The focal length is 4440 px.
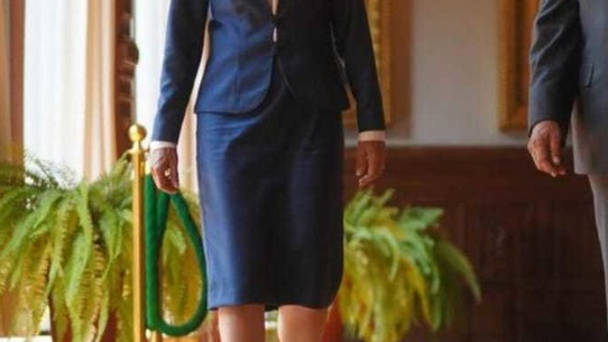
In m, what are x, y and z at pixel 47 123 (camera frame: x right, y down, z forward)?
(-1.11, -0.20, 19.30)

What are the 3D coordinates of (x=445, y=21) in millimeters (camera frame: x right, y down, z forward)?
(997, -1049, 31237)

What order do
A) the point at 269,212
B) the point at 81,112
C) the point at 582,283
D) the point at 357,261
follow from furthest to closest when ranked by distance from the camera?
the point at 582,283
the point at 357,261
the point at 81,112
the point at 269,212

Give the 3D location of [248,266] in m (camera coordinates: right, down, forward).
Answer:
(-0.11, 0.19, 8.69)

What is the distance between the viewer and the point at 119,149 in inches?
764

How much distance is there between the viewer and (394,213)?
26614mm

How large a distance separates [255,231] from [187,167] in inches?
500

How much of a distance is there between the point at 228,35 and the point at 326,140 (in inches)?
12.3

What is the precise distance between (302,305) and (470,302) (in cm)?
2213

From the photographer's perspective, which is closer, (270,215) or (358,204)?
(270,215)

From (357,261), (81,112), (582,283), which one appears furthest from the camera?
(582,283)

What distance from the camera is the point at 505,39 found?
31068mm

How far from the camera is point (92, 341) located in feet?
51.3

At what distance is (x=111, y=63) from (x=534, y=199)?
1150cm

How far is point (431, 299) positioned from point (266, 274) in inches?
684

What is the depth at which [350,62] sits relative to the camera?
9031 mm

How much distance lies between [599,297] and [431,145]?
1624 millimetres

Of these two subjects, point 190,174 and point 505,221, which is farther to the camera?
point 505,221

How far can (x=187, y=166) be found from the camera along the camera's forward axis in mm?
21489

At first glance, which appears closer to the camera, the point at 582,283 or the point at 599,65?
the point at 599,65

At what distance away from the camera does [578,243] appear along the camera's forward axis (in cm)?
3081

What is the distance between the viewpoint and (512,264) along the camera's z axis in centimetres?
3081

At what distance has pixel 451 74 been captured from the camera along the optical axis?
1228 inches
